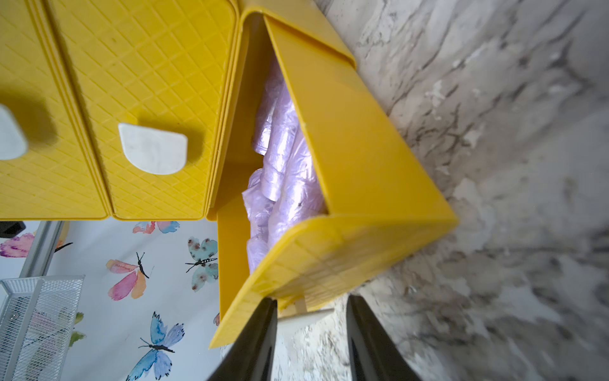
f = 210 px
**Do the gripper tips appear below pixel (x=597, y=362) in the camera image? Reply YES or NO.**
NO.

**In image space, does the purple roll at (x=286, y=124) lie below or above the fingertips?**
Above.

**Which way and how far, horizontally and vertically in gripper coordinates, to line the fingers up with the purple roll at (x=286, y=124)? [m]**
0.013 m left / 0.062 m up.

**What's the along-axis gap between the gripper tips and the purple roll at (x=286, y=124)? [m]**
0.072 m.

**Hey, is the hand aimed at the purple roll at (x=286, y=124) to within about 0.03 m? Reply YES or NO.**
NO.

